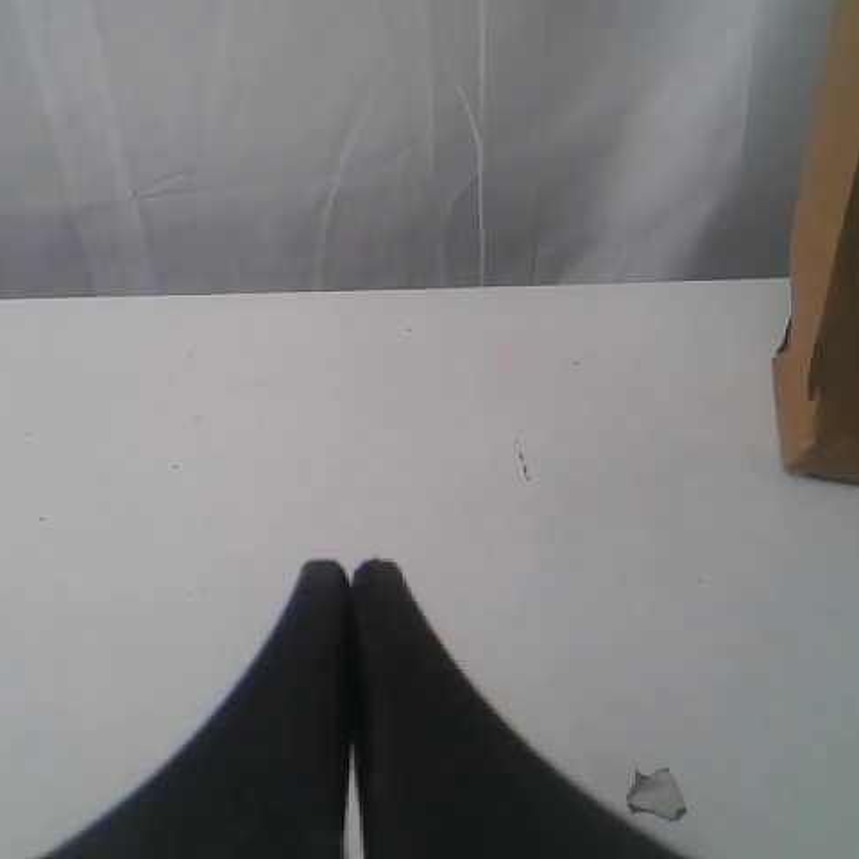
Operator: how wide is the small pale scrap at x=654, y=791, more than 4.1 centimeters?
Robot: No.
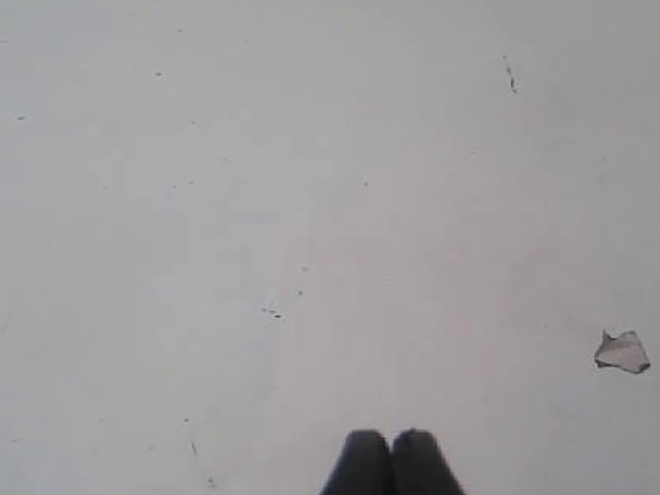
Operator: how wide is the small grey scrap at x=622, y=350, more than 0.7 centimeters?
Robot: Yes.
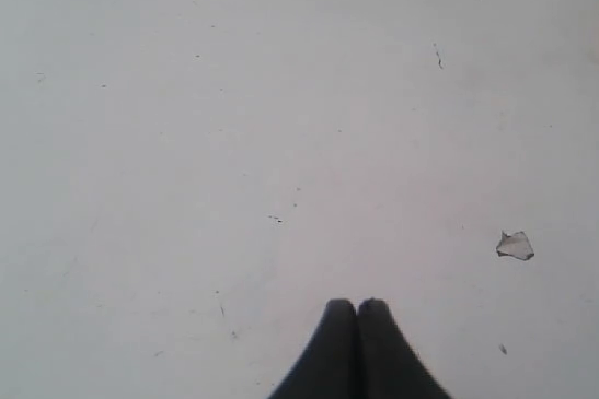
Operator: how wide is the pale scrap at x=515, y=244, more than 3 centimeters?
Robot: No.
